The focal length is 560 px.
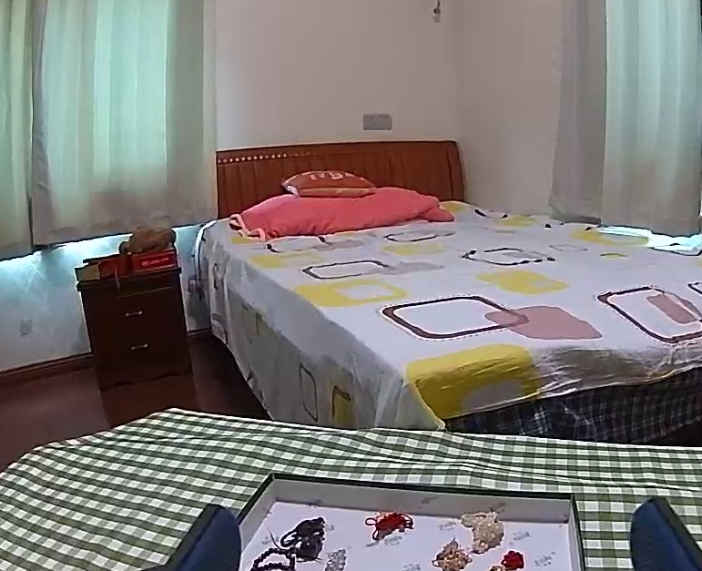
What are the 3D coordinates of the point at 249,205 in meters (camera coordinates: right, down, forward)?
(-0.505, -0.402, 2.727)

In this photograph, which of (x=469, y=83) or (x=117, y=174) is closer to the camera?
(x=117, y=174)

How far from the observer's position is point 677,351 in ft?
3.206

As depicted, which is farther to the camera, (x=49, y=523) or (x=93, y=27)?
(x=93, y=27)

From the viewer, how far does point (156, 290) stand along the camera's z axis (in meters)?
2.302

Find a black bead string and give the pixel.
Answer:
(307, 535)

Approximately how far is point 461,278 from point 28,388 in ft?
7.058

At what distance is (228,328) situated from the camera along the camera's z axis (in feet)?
6.431

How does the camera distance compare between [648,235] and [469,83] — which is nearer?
[648,235]

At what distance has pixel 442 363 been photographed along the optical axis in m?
0.798

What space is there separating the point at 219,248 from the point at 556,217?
1455 mm

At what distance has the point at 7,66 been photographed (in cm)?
206.2

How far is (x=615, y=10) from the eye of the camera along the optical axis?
1.822 m

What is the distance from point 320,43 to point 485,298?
2.190 m

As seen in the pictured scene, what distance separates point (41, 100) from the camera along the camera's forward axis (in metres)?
2.148

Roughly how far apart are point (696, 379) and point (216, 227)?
82.64 inches

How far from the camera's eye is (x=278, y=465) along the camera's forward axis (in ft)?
2.196

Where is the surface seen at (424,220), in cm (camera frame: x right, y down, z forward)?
(33.6, -30.3, 256.7)
